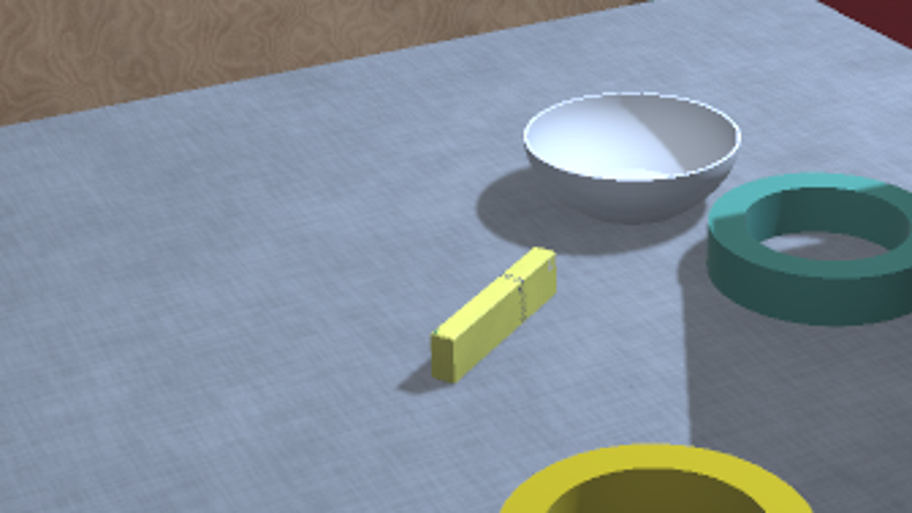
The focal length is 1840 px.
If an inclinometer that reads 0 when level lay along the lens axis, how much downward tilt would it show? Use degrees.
27°
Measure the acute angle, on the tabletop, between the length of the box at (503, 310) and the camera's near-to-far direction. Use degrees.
32°
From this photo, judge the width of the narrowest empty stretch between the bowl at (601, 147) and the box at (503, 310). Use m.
0.053 metres
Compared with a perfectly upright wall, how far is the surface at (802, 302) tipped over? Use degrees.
0°
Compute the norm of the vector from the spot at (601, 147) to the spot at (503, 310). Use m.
0.184 metres
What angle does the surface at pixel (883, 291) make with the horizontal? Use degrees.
90°
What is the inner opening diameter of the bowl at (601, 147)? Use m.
0.103 metres
